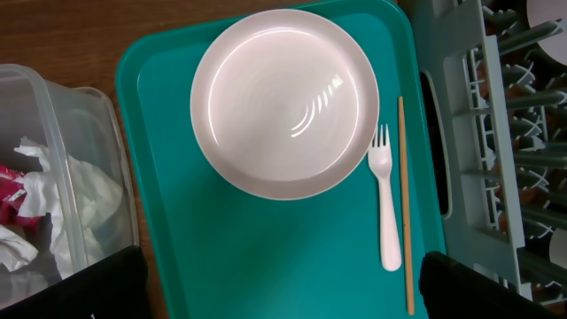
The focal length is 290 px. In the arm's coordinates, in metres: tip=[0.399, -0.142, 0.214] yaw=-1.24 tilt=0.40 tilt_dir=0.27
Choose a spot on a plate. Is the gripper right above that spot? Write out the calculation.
Plate: at (285, 102)
Where the gripper would land: (278, 180)
Gap right in the image ≈ 0.007 m
Gap up in the image ≈ 0.081 m
Image right, in the arm's axes = (cos(yaw), sin(yaw)) = (cos(-1.24), sin(-1.24)) = (0.325, -0.946)
Image up, in the arm's axes = (-sin(yaw), cos(yaw)) = (0.946, 0.325)
Move = gap right * image right + gap up * image up = 0.007 * (0.325, -0.946) + 0.081 * (0.946, 0.325) = (0.079, 0.020) m
New position = tip + move = (0.399, -0.142) + (0.079, 0.020) = (0.478, -0.122) m
Length of the move = sqrt(0.079^2 + 0.020^2) = 0.081 m
Lined up (within 0.02 m)? 0.081 >= 0.02, so no
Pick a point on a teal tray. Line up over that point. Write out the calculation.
Teal tray: at (178, 258)
Where the gripper would land: (278, 180)
Gap right in the image ≈ -0.108 m
Gap up in the image ≈ -0.087 m
Image right, in the arm's axes = (cos(yaw), sin(yaw)) = (cos(-1.24), sin(-1.24)) = (0.325, -0.946)
Image up, in the arm's axes = (-sin(yaw), cos(yaw)) = (0.946, 0.325)
Move = gap right * image right + gap up * image up = -0.108 * (0.325, -0.946) + (-0.087) * (0.946, 0.325) = (-0.117, 0.074) m
New position = tip + move = (0.399, -0.142) + (-0.117, 0.074) = (0.282, -0.068) m
Length of the move = sqrt((-0.117)^2 + 0.074^2) = 0.138 m
Lined up before the move (within 0.02 m)? 0.138 >= 0.02, so no
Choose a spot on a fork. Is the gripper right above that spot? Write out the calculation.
Fork: at (387, 204)
Where the gripper would land: (278, 180)
Gap right in the image ≈ 0.115 m
Gap up in the image ≈ -0.023 m
Image right, in the arm's axes = (cos(yaw), sin(yaw)) = (cos(-1.24), sin(-1.24)) = (0.325, -0.946)
Image up, in the arm's axes = (-sin(yaw), cos(yaw)) = (0.946, 0.325)
Move = gap right * image right + gap up * image up = 0.115 * (0.325, -0.946) + (-0.023) * (0.946, 0.325) = (0.016, -0.116) m
New position = tip + move = (0.399, -0.142) + (0.016, -0.116) = (0.415, -0.258) m
Length of the move = sqrt(0.016^2 + (-0.116)^2) = 0.117 m
Lined up (within 0.02 m)? 0.117 >= 0.02, so no
